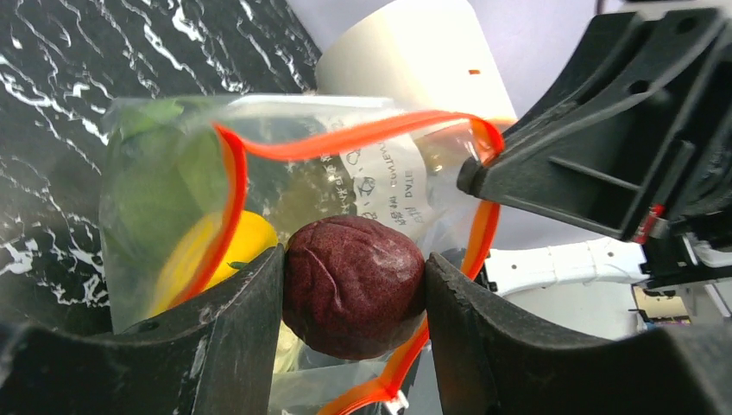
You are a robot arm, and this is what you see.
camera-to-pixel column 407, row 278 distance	0.129 meters.
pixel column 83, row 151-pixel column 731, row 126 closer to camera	Pixel column 731, row 126.
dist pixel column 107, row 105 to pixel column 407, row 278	0.339 meters.
